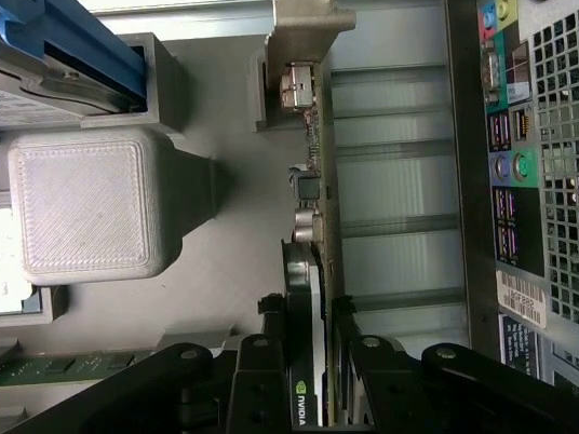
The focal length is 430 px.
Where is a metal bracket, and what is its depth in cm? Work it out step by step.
Location: (309, 23)
Edge pixels: (273, 31), (350, 29)
Apparent size = √((350 - 273)² + (31 - 29)²) = 77 px
Physical size ≈ 1.9 cm
Depth = focal length · physical size / apparent size = 430 · 1.9 / 77 = 10.6 cm
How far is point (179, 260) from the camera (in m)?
0.217
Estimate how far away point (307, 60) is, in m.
0.137
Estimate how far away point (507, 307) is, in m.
0.200
